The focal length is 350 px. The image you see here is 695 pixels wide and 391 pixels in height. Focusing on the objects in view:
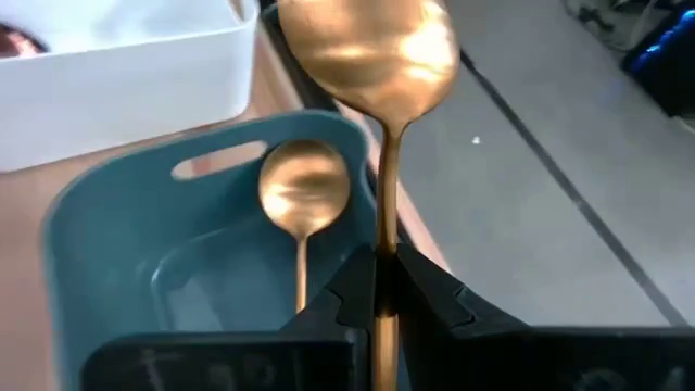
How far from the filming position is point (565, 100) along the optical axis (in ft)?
6.004

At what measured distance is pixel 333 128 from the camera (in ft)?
0.612

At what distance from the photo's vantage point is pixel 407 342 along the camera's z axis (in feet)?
0.273

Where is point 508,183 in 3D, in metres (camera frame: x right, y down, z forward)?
(0.638, -0.049, 1.453)

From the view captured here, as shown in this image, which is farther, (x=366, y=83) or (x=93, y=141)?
(x=93, y=141)

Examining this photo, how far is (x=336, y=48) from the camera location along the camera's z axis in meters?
0.095

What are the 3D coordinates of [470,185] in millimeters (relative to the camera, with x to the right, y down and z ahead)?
(463, -38, 1401)

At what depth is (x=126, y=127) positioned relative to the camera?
0.229m

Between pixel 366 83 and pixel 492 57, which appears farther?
pixel 492 57

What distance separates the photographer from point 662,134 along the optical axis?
186.6 centimetres

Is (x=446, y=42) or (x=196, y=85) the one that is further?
(x=196, y=85)

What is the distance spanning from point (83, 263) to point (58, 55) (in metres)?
0.108

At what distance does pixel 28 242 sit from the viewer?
198 mm

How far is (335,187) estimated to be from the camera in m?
0.181

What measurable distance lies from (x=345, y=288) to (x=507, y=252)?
1344 mm

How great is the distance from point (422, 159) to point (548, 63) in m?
1.162

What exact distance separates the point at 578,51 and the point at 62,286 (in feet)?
8.625
